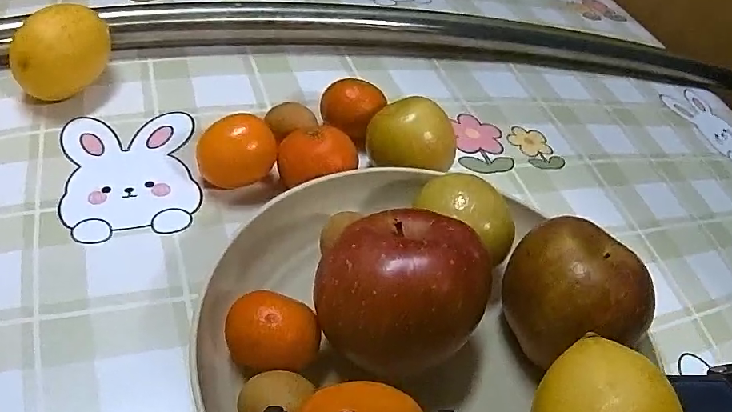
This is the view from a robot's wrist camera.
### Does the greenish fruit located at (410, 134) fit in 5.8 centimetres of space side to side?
Yes

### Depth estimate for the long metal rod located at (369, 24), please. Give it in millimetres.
380

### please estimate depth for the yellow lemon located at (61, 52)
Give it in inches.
10.7

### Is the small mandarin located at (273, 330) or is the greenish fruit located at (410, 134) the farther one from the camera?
greenish fruit

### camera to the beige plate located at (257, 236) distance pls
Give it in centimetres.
24.2

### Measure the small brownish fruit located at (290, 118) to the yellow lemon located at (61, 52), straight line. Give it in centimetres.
13.0

